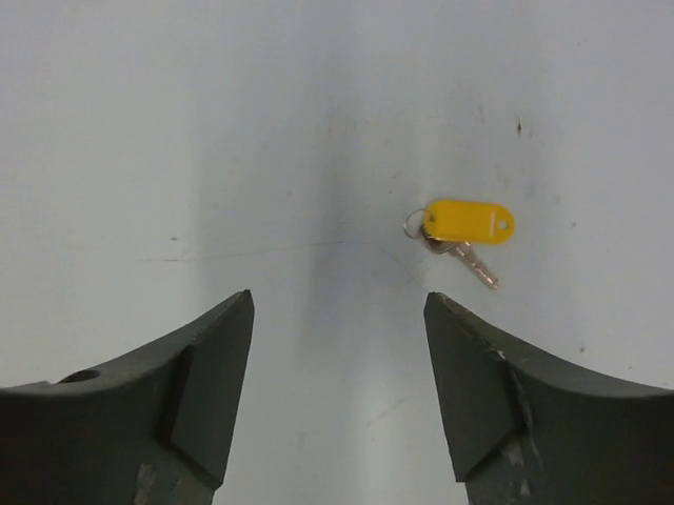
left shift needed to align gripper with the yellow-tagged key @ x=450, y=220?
no
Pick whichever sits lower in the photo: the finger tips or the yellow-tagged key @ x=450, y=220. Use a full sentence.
The finger tips are lower in the photo.
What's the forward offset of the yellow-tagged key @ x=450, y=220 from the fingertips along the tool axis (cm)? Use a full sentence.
Counting only the direction the gripper points, the yellow-tagged key @ x=450, y=220 is ahead of the jaw tips by 7.6 cm.
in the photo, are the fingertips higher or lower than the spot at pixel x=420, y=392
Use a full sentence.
In the photo, the fingertips appear higher than the spot at pixel x=420, y=392.
